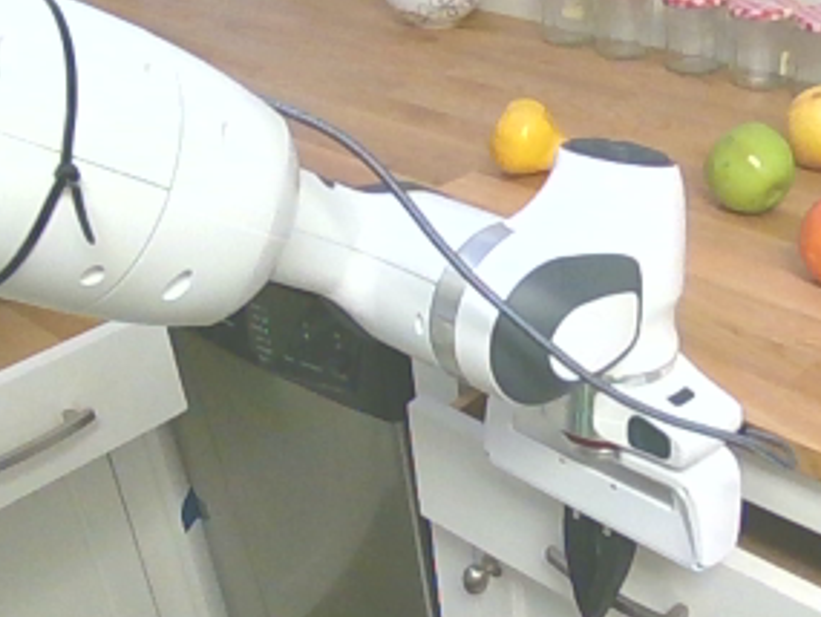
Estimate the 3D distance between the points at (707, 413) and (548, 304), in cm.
15.1
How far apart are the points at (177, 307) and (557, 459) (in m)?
0.379
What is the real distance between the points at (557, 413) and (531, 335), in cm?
13.7
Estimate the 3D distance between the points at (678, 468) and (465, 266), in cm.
18.3
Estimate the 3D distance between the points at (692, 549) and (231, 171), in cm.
39.6
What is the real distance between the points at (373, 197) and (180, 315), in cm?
22.4
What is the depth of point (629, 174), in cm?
61.7
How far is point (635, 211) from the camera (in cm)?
62.1
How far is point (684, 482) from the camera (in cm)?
66.8
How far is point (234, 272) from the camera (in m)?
0.417
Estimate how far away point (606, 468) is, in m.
0.725
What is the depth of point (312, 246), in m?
0.593
